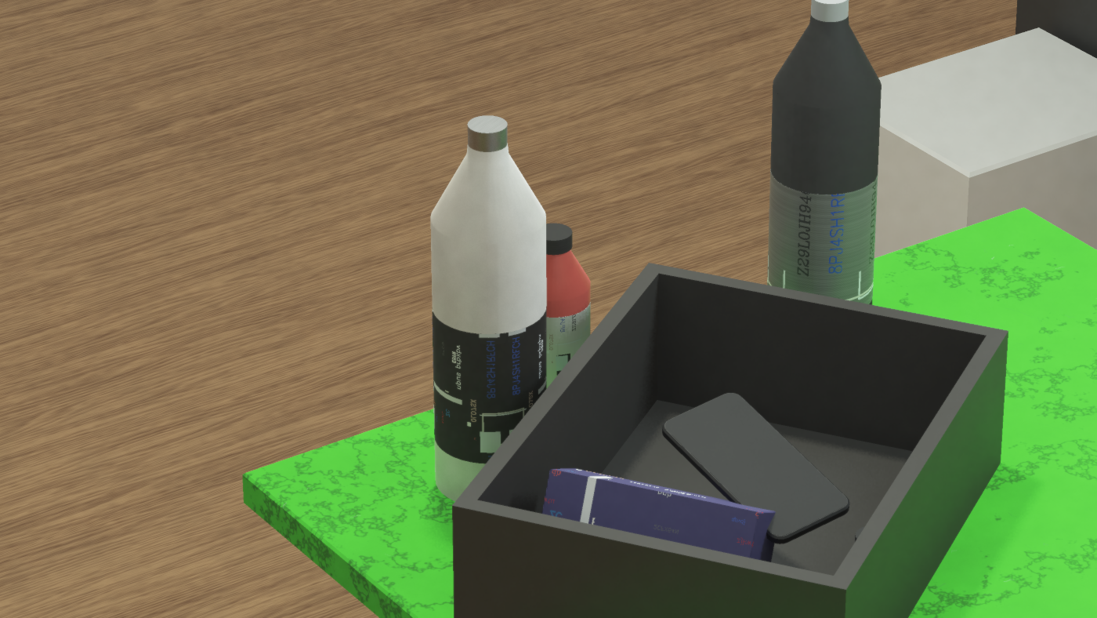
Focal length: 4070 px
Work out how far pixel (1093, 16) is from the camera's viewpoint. 15.6 feet.
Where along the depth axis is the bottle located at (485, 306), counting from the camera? 10.1 feet.
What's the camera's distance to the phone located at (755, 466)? 10.0 feet.
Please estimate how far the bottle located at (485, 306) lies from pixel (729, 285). 0.8 feet.
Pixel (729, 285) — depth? 10.6 feet.
